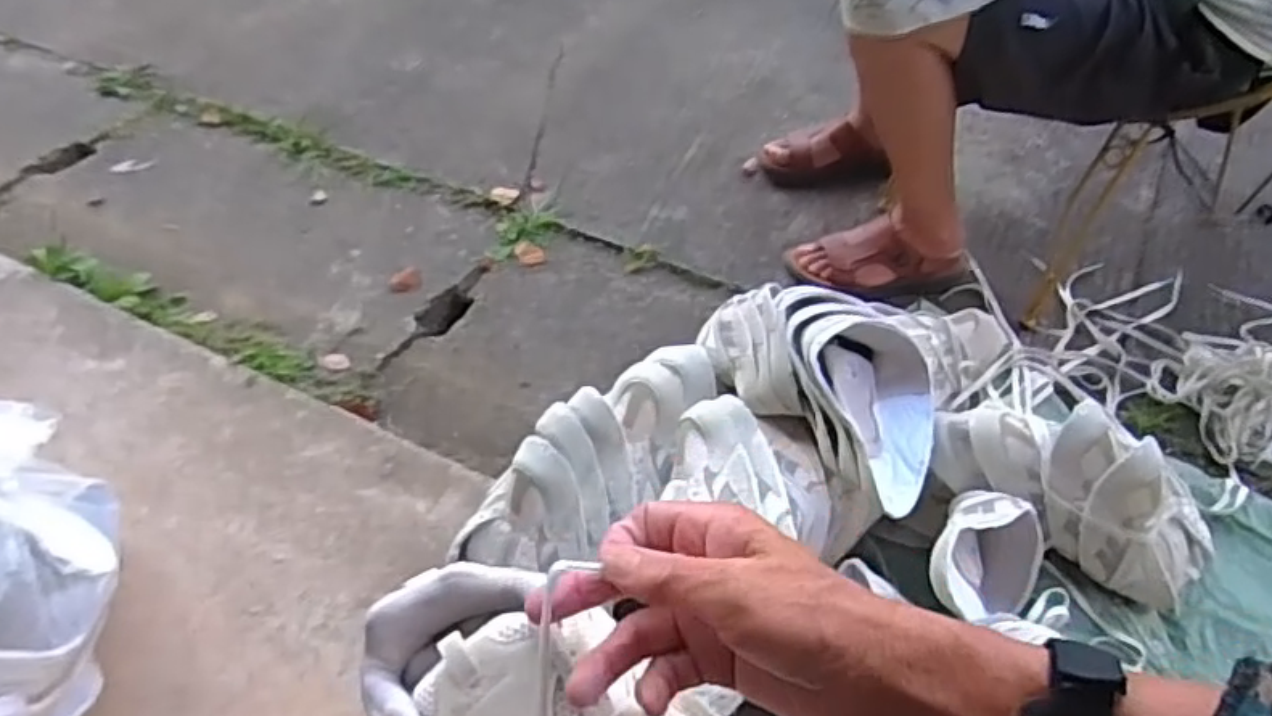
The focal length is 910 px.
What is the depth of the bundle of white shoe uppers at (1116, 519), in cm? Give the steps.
Endpoints: (1045, 456), (1205, 564)
True size ≈ 16.9 cm
Apparent size = √((1205 - 1045)² + (564 - 456)²) = 193 px
Distance from the camera = focal length · true size / apparent size = 910 · 16.9 / 193 = 79.7 cm
